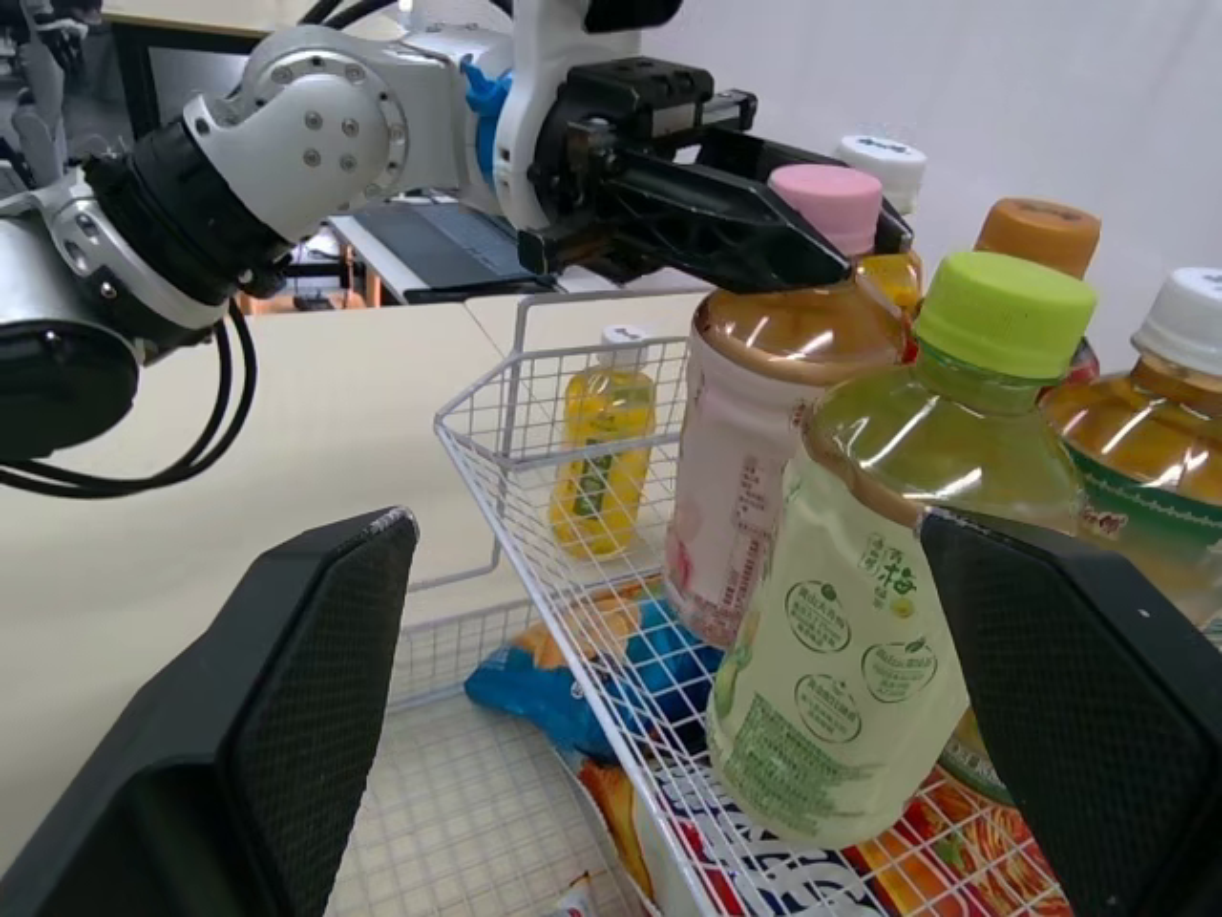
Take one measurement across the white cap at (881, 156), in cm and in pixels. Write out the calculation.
Actual size ~ 2.8 cm
Edges: (857, 135), (919, 190)
Size in pixels = sqrt((919 - 857)**2 + (190 - 135)**2) = 83 px
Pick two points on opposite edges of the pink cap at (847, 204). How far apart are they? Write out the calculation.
Actual size ~ 2.7 cm
Edges: (801, 165), (875, 229)
Size in pixels = sqrt((875 - 801)**2 + (229 - 165)**2) = 98 px
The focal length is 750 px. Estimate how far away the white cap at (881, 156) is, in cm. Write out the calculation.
Depth = focal length * actual size / size in pixels = 750 * 2.8 / 83 = 25.3 cm
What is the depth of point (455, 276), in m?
1.093
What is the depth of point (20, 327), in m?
0.233
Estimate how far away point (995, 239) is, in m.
0.201
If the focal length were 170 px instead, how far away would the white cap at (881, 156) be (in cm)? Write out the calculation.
Depth = focal length * actual size / size in pixels = 170 * 2.8 / 83 = 5.7 cm
